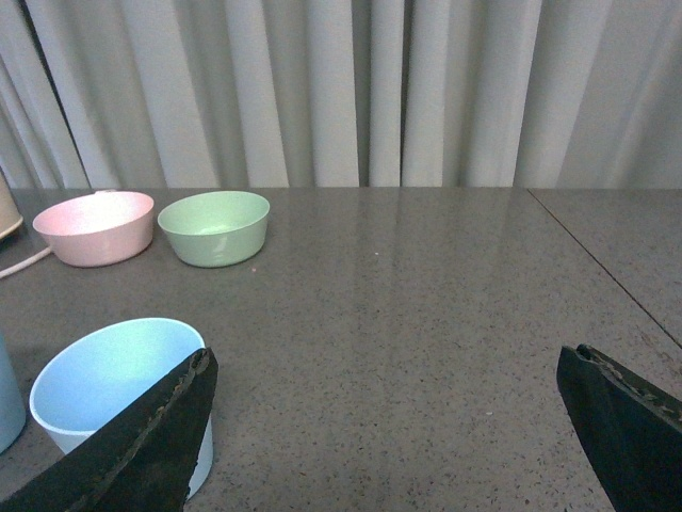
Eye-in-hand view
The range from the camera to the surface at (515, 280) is 16.5 inches.
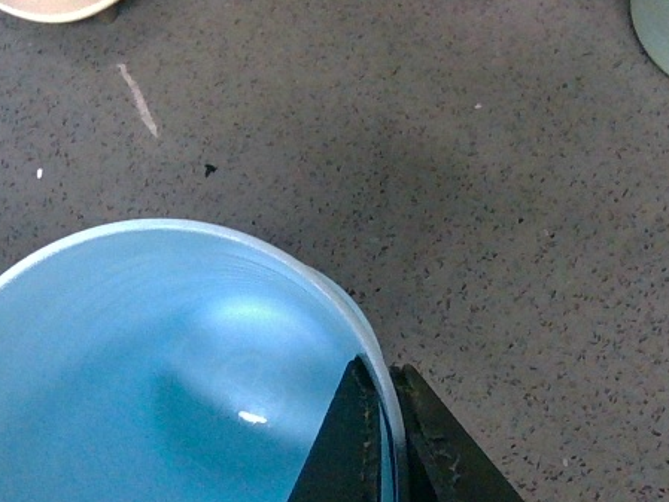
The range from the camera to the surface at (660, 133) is 10.3 inches.
